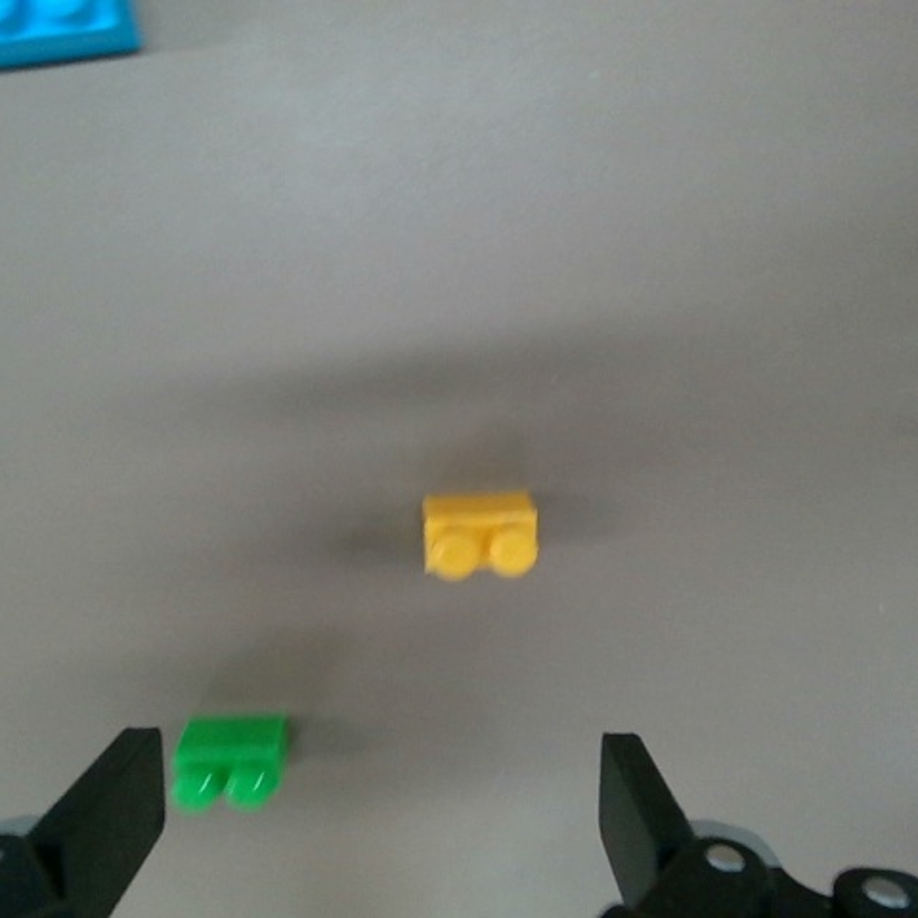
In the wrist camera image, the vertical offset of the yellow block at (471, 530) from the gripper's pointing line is 0.6cm up.
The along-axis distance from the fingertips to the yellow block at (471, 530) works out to 24.5cm.
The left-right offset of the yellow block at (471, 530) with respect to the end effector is 3.1cm to the right.
